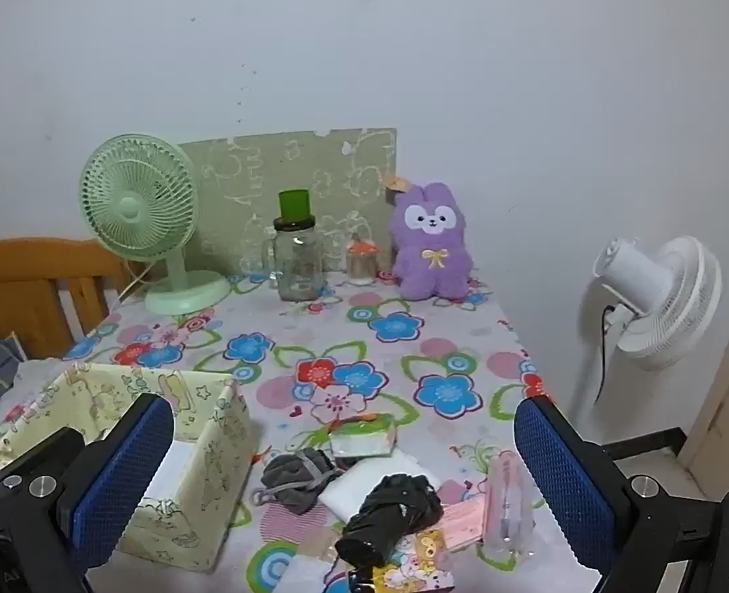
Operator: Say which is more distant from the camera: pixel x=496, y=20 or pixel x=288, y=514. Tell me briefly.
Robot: Probably pixel x=496, y=20.
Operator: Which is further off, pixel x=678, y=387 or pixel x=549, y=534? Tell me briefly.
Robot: I'd go with pixel x=678, y=387.
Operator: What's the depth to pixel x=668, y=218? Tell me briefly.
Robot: Its depth is about 791 millimeters.
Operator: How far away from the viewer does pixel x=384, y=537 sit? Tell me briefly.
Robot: It's 239 millimeters away.
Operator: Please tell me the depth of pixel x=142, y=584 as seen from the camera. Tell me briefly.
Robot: Close to 235 millimeters.
